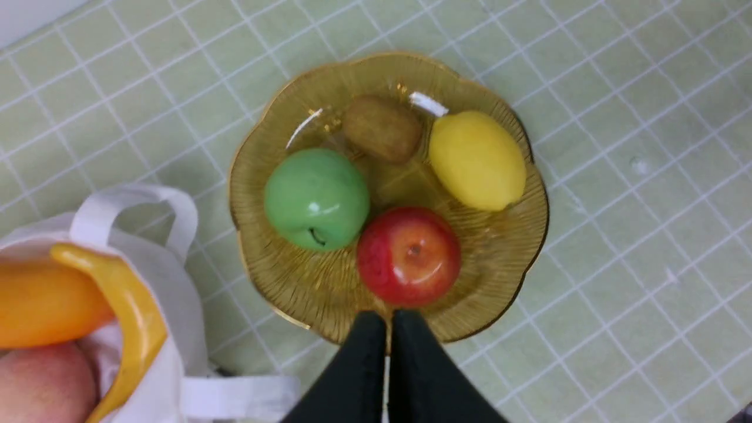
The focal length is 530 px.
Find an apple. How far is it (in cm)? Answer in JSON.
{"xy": [408, 244], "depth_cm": 37.1}
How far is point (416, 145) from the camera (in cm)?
42.6
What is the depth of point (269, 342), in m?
0.427
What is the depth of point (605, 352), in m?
0.431
